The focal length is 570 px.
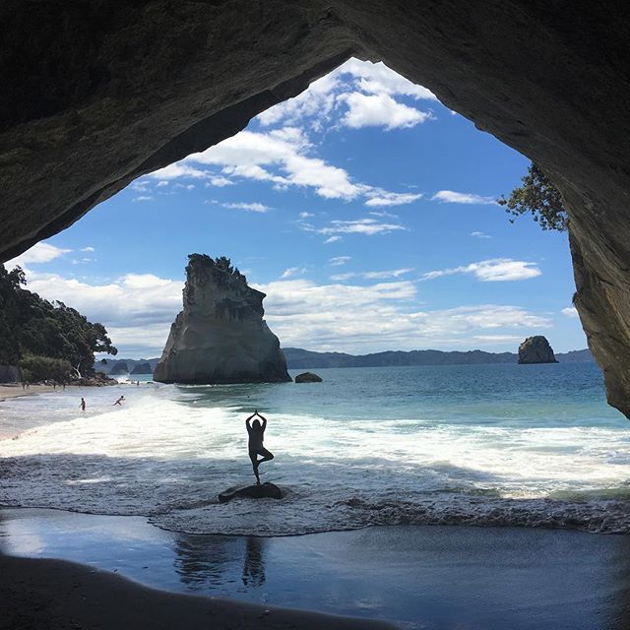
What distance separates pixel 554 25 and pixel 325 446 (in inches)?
697

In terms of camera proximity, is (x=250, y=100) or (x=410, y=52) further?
(x=250, y=100)

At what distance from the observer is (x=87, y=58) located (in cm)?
641

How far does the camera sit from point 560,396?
4850cm

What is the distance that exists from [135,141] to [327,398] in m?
45.3

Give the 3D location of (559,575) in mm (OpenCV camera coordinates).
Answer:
(2907, 3094, 6746)

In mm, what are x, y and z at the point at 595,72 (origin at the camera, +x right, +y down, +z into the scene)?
(1629, -1412, 3303)

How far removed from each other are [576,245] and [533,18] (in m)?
9.22

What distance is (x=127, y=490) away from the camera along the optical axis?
12.3m

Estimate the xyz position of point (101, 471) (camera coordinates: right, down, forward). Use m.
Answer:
(-5.55, 4.06, 14.78)

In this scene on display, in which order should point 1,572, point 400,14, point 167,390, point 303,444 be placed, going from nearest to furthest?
point 400,14, point 1,572, point 303,444, point 167,390

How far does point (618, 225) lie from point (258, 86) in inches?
257

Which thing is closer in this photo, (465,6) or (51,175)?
(465,6)

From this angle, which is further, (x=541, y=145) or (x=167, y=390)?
(x=167, y=390)

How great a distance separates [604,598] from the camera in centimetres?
591

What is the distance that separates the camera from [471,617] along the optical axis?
18.3ft

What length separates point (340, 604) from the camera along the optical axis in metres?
5.98

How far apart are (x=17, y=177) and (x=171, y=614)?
18.8ft

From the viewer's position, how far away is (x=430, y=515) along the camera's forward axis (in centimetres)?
979

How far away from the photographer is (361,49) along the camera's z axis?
32.3 ft

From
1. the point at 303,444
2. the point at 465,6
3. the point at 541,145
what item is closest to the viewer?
the point at 465,6

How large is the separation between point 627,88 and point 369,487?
10.6 metres

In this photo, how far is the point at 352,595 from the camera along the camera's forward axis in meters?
6.27
